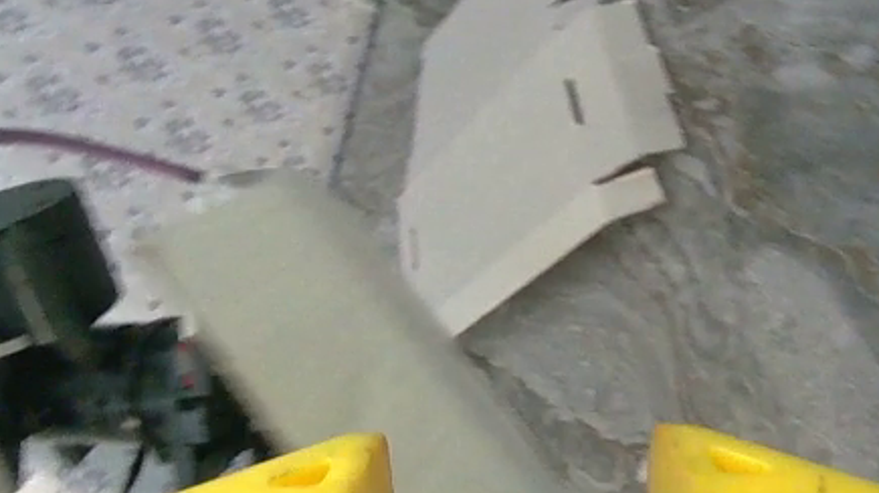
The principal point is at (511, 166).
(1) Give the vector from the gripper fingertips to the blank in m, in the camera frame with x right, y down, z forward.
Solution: (0.013, -0.049, 0.438)
